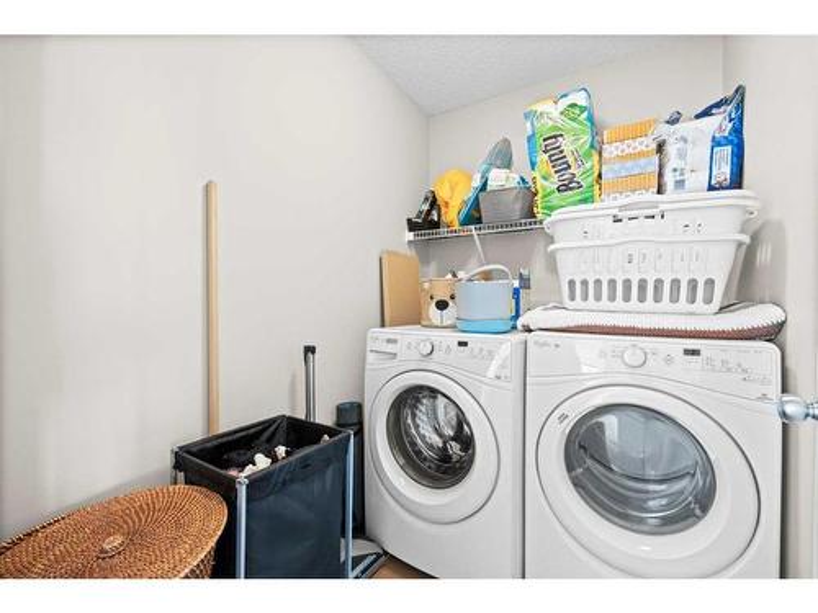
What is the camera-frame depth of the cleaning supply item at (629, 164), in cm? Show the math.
Edges: (630, 122), (629, 195)
True size across the view ≈ 27.8 cm
Size in the image = √((630 − 629)² + (195 − 122)²) = 73 px
Focal length ≈ 350 px
Distance from the camera = focal length × true size ÷ size in the image = 350 × 27.8 ÷ 73 = 133.3 cm
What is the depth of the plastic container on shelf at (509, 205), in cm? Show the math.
Edges: (480, 208), (533, 203)
True size across the view ≈ 25.7 cm
Size in the image = √((533 − 480)² + (208 − 203)²) = 53 px
Distance from the camera = focal length × true size ÷ size in the image = 350 × 25.7 ÷ 53 = 169.7 cm
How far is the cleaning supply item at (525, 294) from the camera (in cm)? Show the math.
Edges: (524, 268), (525, 312)
True size across the view ≈ 21.5 cm
Size in the image = √((525 − 524)² + (312 − 268)²) = 44 px
Distance from the camera = focal length × true size ÷ size in the image = 350 × 21.5 ÷ 44 = 171.0 cm
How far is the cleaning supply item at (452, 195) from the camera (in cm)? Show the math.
Edges: (461, 169), (442, 226)
True size across the view ≈ 33.2 cm
Size in the image = √((461 − 442)² + (226 − 169)²) = 60 px
Distance from the camera = focal length × true size ÷ size in the image = 350 × 33.2 ÷ 60 = 193.7 cm
